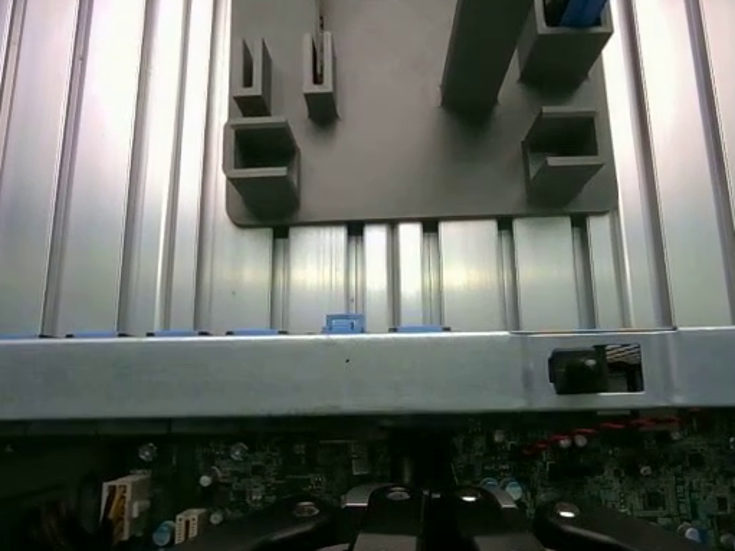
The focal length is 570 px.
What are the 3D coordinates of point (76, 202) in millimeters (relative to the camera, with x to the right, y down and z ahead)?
(-159, -40, 315)

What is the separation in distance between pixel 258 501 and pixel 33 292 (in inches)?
6.46

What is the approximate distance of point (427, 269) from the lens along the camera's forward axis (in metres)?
0.30

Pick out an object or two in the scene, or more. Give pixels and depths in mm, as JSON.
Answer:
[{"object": "fixture tray", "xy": [403, 167], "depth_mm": 307}, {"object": "ribbed metal table", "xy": [58, 140], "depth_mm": 325}]

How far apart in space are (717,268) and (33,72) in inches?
15.75

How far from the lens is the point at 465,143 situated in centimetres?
30.9

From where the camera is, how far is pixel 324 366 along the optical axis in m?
0.12

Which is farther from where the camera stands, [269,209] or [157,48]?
[157,48]

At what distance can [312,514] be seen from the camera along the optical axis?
0.331 feet

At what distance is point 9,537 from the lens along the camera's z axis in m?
0.19

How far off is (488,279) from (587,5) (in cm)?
14.2

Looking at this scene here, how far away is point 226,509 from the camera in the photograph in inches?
10.04

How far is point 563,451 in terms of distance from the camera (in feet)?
0.83

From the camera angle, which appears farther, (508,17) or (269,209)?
(269,209)

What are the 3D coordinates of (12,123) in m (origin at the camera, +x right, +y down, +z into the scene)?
(-0.204, -0.088, 0.329)

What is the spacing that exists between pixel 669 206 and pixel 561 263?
0.226 ft

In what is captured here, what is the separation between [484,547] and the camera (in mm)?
88

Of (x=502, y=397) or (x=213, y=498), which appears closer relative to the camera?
(x=502, y=397)
